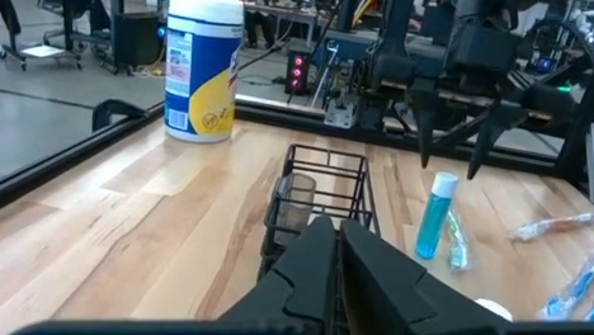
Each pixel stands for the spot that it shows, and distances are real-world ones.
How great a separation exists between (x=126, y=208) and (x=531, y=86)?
16.81 inches

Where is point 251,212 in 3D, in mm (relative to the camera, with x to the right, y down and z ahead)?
(-52, 52, 475)

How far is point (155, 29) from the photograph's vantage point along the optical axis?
374.7cm

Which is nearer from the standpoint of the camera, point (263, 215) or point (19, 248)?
point (19, 248)

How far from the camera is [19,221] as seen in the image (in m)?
0.391

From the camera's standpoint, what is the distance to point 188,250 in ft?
1.292

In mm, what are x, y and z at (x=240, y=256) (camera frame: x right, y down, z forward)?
(-55, 86, 398)

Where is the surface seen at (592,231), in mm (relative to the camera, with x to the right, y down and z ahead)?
(409, 89, 563)

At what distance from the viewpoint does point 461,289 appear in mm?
403

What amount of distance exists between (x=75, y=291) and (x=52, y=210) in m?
0.128

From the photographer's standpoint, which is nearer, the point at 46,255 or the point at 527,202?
the point at 46,255

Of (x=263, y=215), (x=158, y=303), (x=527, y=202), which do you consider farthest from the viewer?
(x=527, y=202)

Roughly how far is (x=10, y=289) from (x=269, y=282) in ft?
1.099

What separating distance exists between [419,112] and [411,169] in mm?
260

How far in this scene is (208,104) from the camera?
61.7 centimetres

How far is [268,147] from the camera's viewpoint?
65.9cm

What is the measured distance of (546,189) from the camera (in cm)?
68.2

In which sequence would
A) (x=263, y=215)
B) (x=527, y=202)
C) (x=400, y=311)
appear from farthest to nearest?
(x=527, y=202) → (x=263, y=215) → (x=400, y=311)

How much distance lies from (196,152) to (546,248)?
48.0 centimetres

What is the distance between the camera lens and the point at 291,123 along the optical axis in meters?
0.764

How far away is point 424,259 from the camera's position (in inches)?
17.42

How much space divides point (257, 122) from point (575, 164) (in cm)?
57.8

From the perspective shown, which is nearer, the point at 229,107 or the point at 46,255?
the point at 46,255
